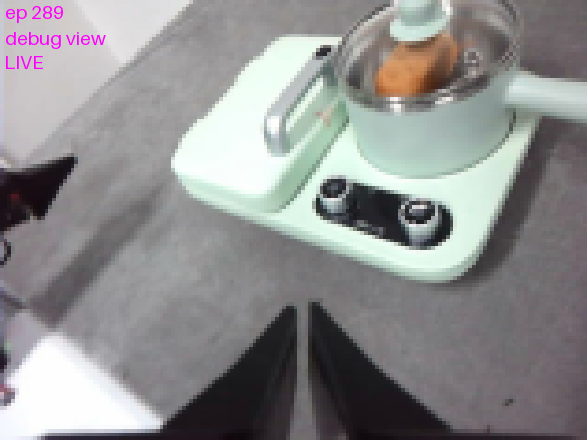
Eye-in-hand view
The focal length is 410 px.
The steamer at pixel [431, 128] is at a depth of 0.345 m.
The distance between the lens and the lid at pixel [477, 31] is 0.357 m.
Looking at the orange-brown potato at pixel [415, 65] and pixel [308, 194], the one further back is pixel [308, 194].
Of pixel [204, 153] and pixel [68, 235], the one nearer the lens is pixel [204, 153].
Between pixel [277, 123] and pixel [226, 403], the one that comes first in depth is pixel [226, 403].
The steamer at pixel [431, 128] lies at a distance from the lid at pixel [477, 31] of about 0.097 m.
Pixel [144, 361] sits 0.431 m from the camera.
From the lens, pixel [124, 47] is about 1.435 m away.
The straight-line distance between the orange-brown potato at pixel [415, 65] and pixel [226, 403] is 0.350 m.
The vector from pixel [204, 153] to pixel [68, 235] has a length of 0.279 m.
